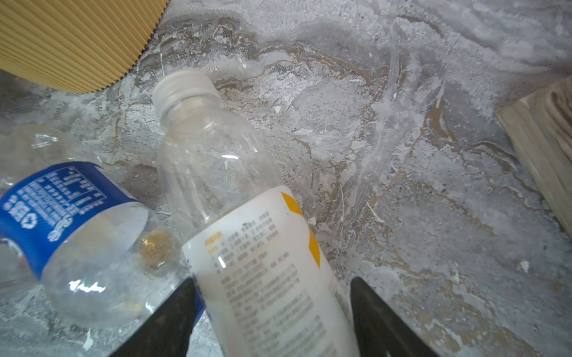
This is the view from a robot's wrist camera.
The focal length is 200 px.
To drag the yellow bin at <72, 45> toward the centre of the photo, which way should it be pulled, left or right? Right.
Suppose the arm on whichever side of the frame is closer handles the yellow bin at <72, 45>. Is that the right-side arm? No.
